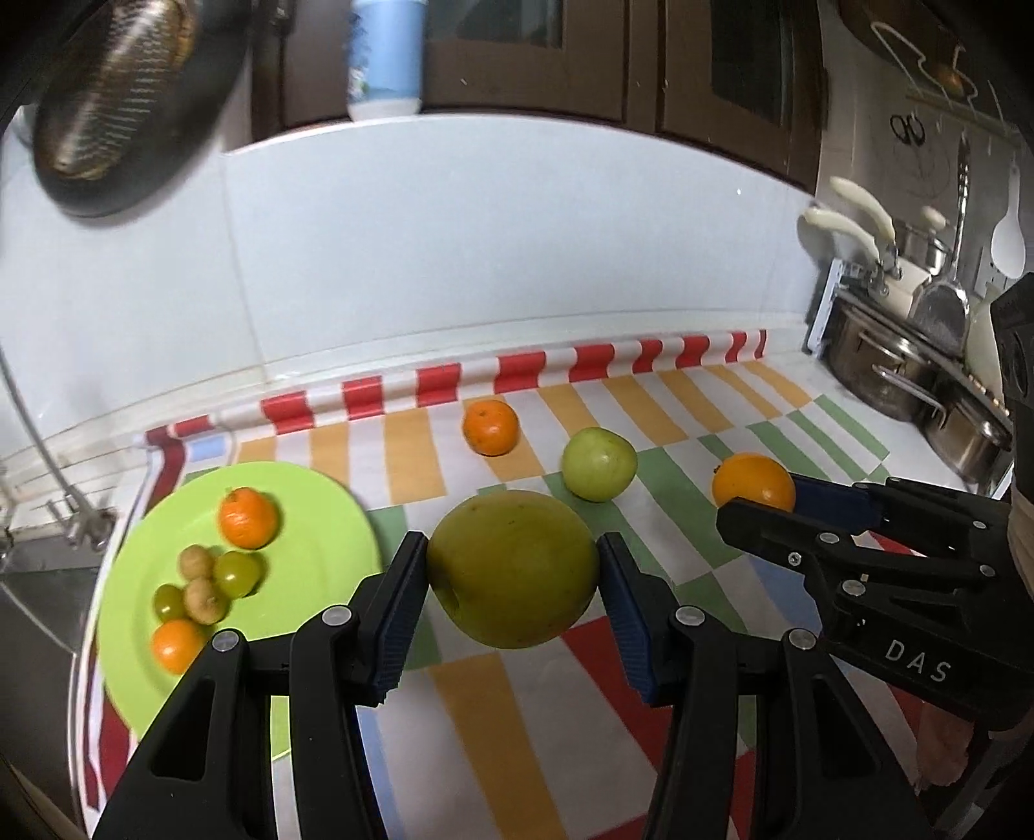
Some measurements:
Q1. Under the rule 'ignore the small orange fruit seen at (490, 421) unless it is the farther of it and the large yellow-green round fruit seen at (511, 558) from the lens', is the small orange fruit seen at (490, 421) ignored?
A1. no

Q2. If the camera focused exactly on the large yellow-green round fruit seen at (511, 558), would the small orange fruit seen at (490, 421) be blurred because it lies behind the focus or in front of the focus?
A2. behind the focus

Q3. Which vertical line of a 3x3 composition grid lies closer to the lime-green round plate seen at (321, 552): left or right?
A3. left

